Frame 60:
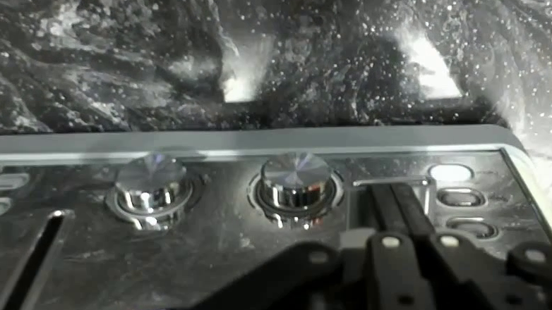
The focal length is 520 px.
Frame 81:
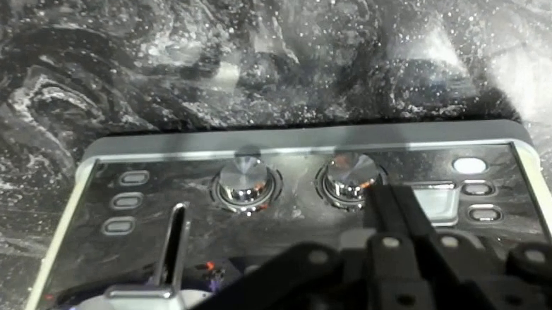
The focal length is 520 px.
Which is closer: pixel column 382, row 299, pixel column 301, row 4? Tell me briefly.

Pretty sure it's pixel column 382, row 299.

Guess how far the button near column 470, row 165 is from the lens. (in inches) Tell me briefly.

10.1 inches from the camera.

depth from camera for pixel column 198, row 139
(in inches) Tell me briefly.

Roughly 11.9 inches from the viewpoint.

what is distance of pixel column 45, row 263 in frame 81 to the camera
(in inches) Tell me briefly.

Estimated at 10.1 inches.

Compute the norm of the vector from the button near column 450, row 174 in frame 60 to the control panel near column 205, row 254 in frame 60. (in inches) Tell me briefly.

Looks like 4.0 inches.

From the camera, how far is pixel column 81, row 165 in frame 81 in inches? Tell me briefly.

Pixel column 81, row 165 in frame 81 sits about 12.1 inches away.

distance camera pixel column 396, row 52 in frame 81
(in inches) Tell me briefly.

Depth: 11.3 inches.

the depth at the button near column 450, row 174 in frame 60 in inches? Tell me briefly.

Close to 8.1 inches.

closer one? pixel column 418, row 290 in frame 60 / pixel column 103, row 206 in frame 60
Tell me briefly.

The closer one is pixel column 418, row 290 in frame 60.

